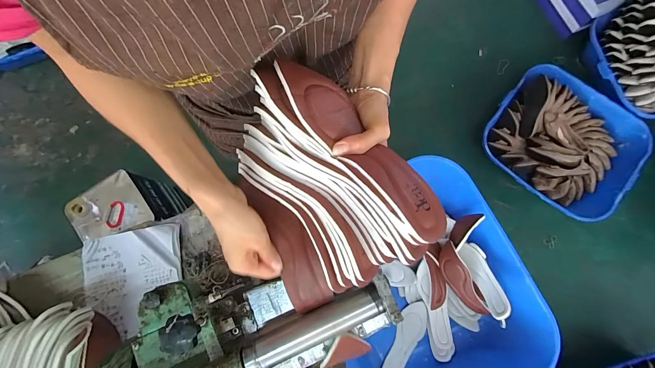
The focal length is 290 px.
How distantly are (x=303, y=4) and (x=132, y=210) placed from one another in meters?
1.036

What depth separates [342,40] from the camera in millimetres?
332

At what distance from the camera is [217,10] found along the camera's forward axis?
17.7 cm

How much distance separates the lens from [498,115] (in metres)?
1.250

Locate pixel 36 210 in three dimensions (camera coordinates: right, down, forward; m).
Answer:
(-1.412, 0.128, 1.416)

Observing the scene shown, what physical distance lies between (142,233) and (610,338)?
1732 millimetres

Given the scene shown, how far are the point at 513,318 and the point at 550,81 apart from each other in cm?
98.5

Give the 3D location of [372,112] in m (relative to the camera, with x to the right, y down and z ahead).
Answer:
(0.048, -0.076, 0.309)

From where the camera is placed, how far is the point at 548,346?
664 millimetres

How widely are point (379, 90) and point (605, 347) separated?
5.105ft

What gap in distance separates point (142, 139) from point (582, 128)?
1622 mm

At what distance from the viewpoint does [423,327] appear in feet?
2.692

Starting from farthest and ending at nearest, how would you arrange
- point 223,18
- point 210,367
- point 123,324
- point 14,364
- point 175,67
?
point 123,324 → point 14,364 → point 210,367 → point 175,67 → point 223,18

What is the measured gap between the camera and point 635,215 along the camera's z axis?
129.4cm

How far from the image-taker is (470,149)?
5.000 feet

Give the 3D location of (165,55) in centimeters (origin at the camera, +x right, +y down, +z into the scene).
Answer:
(-12.0, -9.5, 21.6)

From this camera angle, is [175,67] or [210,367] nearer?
[175,67]

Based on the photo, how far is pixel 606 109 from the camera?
128.6 cm

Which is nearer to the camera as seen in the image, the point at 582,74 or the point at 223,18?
the point at 223,18

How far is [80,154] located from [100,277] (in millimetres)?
1136

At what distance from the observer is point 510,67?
1431 millimetres

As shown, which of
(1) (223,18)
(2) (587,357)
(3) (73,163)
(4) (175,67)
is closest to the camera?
(1) (223,18)

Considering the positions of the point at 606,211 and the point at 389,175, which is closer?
the point at 389,175
